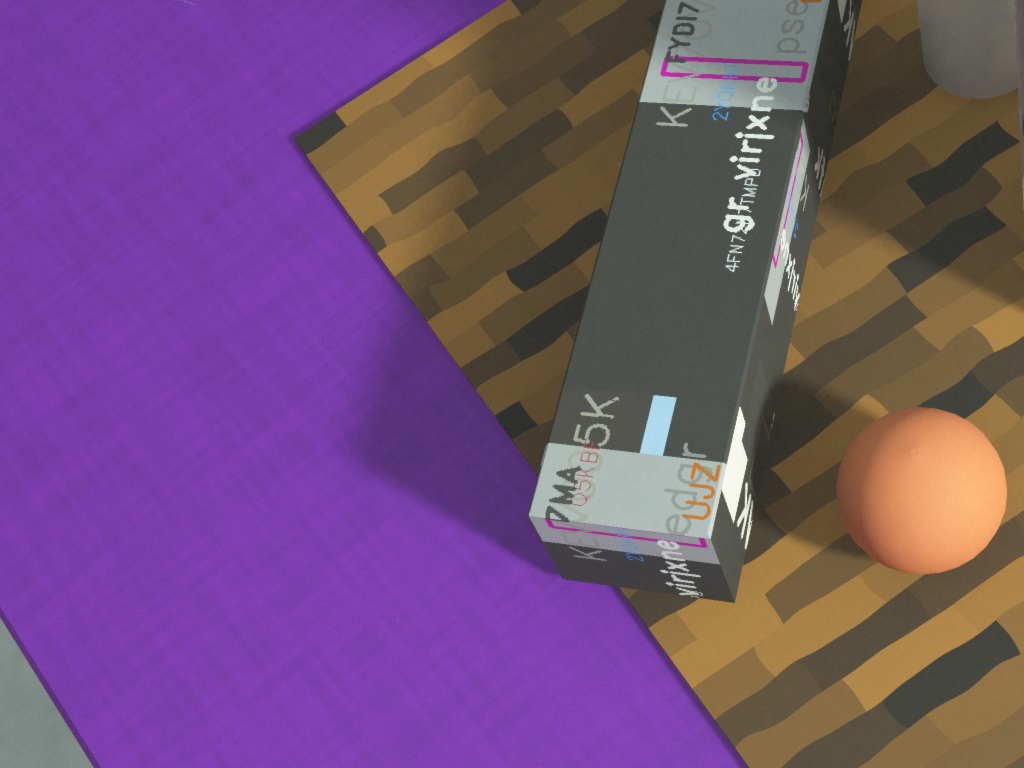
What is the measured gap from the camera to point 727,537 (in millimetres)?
468

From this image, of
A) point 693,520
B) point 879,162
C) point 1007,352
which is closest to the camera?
point 693,520

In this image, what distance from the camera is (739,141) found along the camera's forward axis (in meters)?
0.505

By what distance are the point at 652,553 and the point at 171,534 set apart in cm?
14.6

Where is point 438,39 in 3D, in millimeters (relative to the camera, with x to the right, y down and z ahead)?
(-23, -107, 604)

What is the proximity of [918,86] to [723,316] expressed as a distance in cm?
11.4

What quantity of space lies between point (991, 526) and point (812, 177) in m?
0.117

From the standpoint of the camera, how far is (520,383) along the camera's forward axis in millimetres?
531

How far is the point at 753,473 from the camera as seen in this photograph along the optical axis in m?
0.489

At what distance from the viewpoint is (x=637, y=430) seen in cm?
47.0

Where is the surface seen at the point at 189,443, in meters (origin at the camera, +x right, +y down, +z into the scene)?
(-0.091, 0.017, 0.552)

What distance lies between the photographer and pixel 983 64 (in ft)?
1.724

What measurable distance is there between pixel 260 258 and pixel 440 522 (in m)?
0.110

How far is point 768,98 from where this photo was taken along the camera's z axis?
0.509 metres

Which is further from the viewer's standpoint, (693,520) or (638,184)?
(638,184)

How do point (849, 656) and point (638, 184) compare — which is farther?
point (638, 184)

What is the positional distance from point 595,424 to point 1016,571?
0.108 metres

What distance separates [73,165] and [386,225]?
11.4 centimetres

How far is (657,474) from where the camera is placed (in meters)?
0.462

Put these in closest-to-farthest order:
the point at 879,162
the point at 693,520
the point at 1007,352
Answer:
1. the point at 693,520
2. the point at 1007,352
3. the point at 879,162

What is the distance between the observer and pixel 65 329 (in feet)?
1.915

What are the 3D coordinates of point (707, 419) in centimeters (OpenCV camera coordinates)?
(4.7, 0.9, 46.6)

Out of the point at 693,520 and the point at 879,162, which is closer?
the point at 693,520
